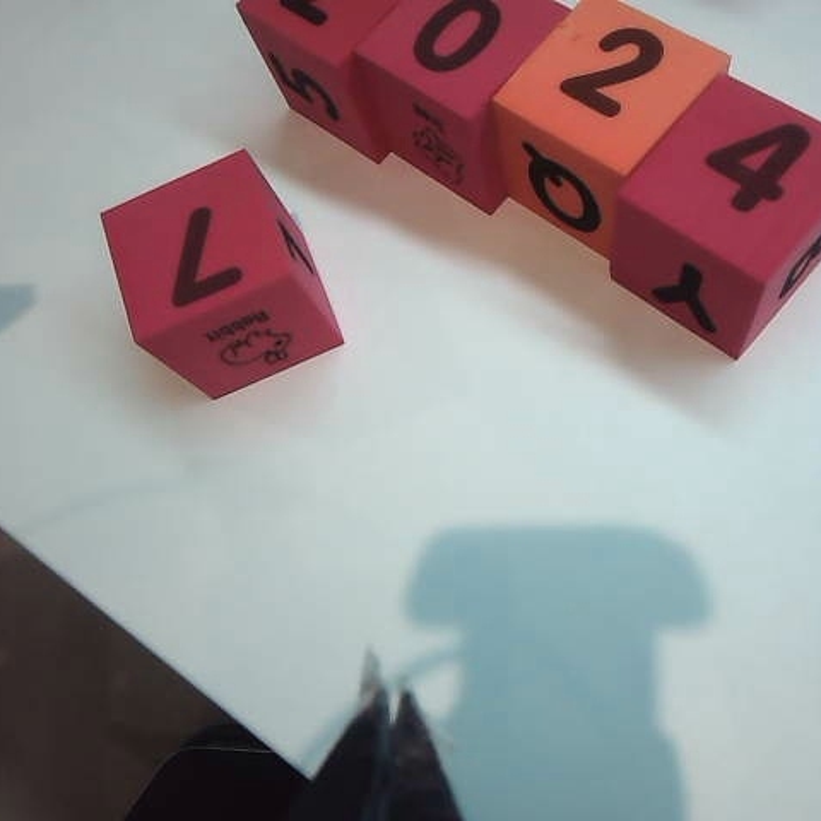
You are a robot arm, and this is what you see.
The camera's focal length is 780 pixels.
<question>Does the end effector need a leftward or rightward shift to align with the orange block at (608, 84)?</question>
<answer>Right</answer>
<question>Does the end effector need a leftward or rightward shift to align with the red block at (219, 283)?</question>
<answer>Left</answer>
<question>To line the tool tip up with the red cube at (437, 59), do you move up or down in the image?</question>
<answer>Up</answer>
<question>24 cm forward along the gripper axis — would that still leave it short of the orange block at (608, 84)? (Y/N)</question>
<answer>N</answer>
